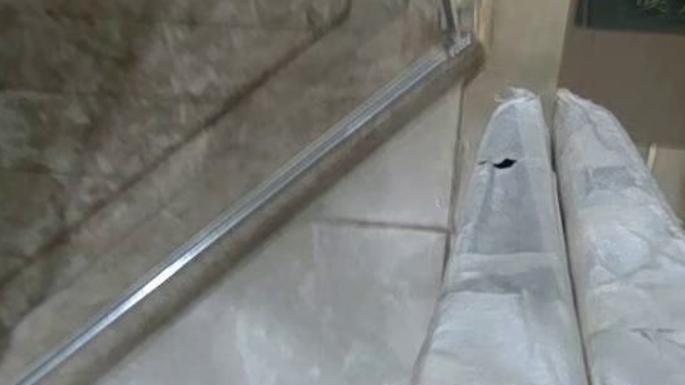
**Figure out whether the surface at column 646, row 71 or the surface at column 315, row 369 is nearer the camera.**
Going with the surface at column 646, row 71.

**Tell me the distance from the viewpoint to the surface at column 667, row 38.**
Roughly 13.9 in.

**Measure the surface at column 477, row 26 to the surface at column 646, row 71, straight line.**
It comes to 14.9 in.

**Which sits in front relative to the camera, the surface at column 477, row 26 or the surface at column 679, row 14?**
the surface at column 679, row 14

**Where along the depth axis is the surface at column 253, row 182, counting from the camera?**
30.0 in, roughly.

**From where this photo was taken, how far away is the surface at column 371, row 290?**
Its depth is about 29.7 in.

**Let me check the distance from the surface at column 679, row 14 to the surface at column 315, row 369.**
Straight line: 19.9 in.

